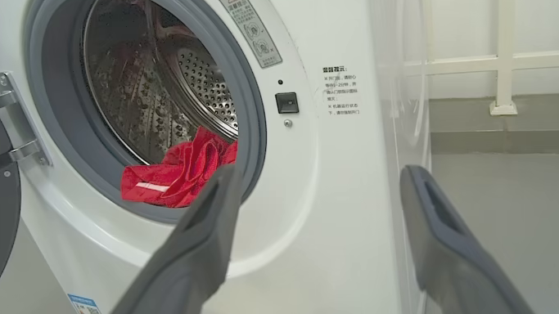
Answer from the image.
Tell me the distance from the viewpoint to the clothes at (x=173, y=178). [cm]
About 55.5 centimeters from the camera.
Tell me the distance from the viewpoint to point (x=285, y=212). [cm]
About 43.8 centimeters from the camera.
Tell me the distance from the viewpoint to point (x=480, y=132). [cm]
About 94.4 centimeters from the camera.
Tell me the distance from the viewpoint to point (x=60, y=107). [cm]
About 51.9 centimeters from the camera.
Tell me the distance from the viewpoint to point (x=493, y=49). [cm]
About 90.5 centimeters from the camera.
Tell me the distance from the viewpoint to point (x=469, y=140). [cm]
About 96.1 centimeters from the camera.
